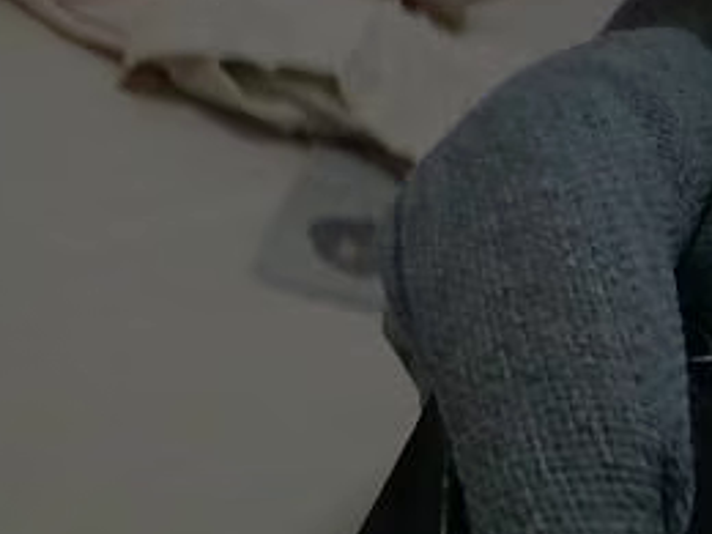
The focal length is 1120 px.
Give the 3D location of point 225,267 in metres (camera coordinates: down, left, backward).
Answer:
(-0.001, 0.065, -0.584)

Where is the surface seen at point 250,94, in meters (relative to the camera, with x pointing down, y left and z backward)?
(-0.105, 0.063, -0.687)

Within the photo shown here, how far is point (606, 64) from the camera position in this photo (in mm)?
99

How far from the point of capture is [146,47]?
0.685 meters

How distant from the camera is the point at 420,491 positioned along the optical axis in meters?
0.076

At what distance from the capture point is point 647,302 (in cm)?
7.5

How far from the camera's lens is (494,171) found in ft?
0.284

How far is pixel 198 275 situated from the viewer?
57.6cm

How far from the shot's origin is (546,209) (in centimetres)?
8.0

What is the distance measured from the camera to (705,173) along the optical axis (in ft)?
0.312

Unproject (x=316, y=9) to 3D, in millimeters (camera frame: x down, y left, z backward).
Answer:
(-160, 24, -692)

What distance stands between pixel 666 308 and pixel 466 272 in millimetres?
15

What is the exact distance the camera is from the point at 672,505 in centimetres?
6.9

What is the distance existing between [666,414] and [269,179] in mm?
595
